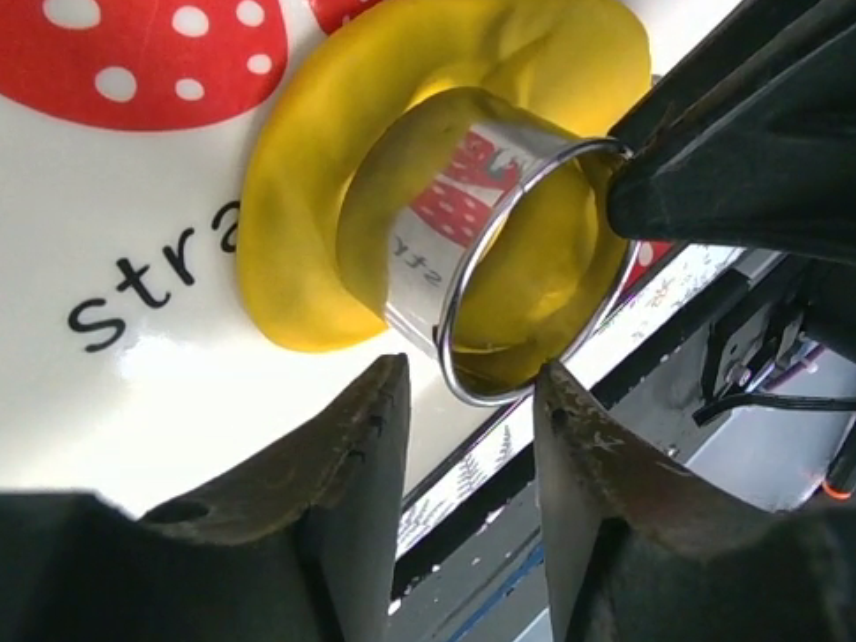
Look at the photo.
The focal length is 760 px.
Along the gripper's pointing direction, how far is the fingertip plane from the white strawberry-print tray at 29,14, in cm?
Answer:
1.2 centimetres.
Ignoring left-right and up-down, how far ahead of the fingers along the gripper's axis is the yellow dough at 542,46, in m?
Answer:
0.070 metres.
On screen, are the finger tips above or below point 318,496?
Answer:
Above.
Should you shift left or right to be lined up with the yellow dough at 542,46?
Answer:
Right.
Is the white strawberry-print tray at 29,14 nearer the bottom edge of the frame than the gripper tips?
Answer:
No.
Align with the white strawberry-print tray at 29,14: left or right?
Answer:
Left.
